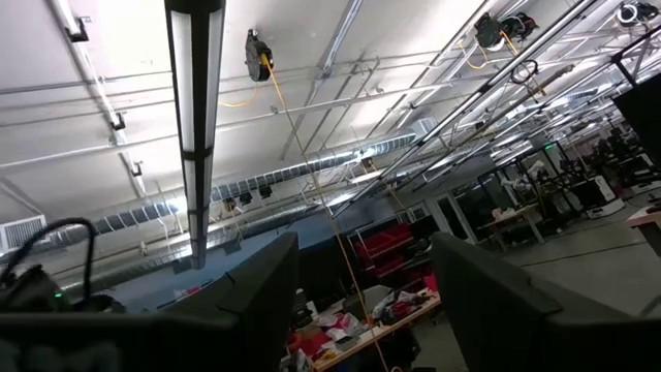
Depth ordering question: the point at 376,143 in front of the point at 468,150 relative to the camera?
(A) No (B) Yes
(B) Yes
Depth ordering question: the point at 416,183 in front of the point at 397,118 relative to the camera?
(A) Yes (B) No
(B) No
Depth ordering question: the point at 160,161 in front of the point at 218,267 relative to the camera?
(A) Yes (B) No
(A) Yes
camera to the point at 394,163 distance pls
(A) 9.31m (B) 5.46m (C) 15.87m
(B) 5.46m
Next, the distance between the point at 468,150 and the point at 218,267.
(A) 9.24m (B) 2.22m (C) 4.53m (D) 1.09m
(C) 4.53m
